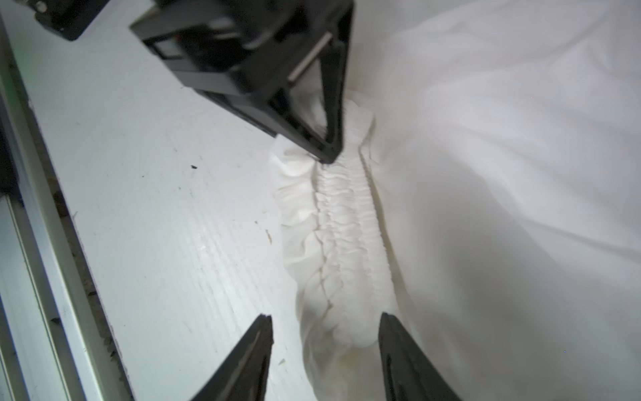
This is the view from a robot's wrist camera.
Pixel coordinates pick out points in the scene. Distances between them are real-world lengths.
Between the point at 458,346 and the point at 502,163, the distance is 5.2 inches.
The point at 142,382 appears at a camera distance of 5.7 inches.
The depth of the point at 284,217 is 5.6 inches.
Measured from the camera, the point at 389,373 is 3.5 inches away.
